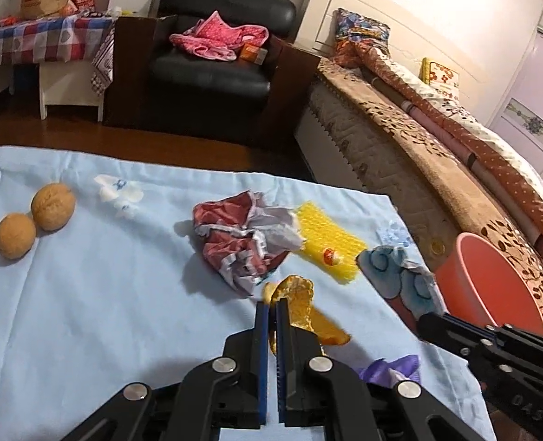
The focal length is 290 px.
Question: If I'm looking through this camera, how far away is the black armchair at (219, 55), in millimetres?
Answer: About 1156 millimetres.

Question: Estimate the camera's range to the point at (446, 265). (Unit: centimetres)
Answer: About 30.9 centimetres.

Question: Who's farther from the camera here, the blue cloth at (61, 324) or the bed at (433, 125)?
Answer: The bed.

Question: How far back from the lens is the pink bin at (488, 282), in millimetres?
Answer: About 361 millimetres.

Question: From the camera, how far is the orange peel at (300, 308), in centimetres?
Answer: About 12.9 centimetres.

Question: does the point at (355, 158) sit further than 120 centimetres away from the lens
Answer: No.

